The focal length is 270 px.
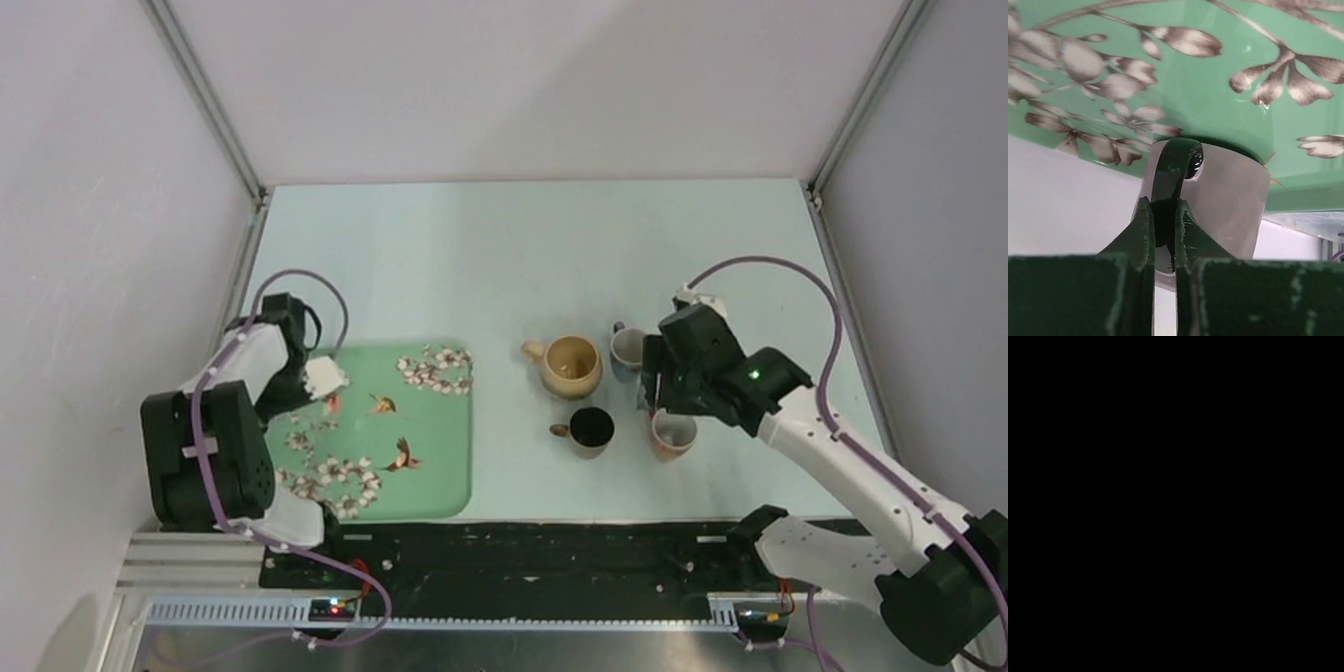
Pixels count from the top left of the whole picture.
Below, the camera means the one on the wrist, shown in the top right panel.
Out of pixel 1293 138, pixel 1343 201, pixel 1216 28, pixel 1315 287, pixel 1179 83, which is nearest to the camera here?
pixel 1315 287

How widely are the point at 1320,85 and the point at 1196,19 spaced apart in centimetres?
5.3

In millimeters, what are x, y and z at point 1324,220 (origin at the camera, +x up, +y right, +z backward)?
(-63, 178, -328)

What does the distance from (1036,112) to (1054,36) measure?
0.092 m

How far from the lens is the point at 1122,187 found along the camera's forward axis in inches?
12.26

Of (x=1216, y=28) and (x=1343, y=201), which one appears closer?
(x=1216, y=28)

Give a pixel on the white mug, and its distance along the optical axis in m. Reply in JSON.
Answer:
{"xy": [1226, 203], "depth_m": 0.158}

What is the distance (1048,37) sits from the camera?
10.8cm

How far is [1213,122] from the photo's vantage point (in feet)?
0.491

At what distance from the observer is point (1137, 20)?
0.300 feet

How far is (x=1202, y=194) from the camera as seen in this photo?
0.506ft

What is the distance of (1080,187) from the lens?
0.285m

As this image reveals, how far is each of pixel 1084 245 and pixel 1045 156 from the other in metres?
0.099

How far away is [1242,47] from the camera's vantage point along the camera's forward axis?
0.307 ft

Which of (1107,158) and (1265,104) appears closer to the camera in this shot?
(1265,104)

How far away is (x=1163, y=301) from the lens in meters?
0.086

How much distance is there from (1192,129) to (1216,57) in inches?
2.49

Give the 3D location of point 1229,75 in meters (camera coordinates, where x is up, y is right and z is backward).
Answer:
(0.037, 0.021, -0.110)
